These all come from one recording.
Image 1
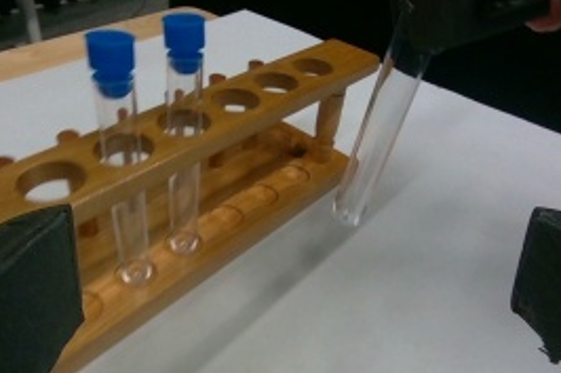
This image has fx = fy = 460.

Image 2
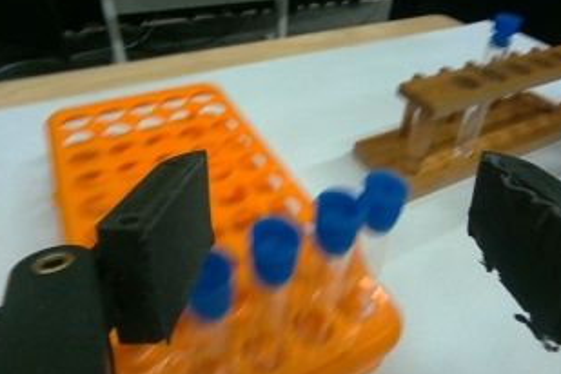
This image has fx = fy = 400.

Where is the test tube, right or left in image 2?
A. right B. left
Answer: A
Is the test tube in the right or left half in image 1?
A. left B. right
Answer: A
